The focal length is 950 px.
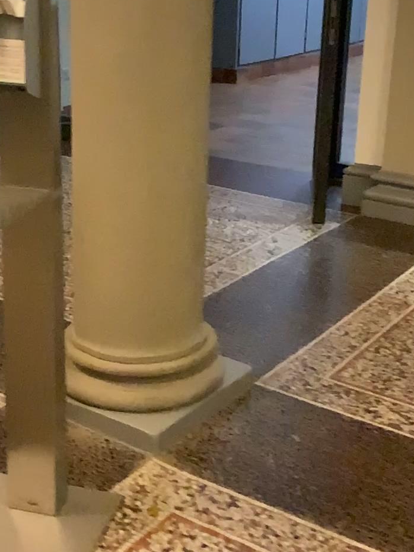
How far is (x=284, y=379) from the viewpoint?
311 centimetres

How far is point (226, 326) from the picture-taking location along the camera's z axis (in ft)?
11.5

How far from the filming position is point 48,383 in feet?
7.52

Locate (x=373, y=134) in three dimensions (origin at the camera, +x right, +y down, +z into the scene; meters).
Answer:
(0.84, -0.71, 4.77)

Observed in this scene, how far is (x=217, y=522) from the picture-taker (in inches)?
94.6

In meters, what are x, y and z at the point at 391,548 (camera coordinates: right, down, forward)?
(0.44, 0.64, 2.32)

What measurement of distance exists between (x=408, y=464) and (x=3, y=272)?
48.8 inches

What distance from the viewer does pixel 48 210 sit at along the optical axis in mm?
2111

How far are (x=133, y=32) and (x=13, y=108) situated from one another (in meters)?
0.55

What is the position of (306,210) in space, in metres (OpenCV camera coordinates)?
(0.50, -0.33, 4.76)

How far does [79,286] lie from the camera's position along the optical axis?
274cm

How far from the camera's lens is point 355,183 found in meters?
4.90

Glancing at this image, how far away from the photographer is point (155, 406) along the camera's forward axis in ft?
9.10

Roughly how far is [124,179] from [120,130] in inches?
5.4

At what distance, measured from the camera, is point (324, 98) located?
4808mm
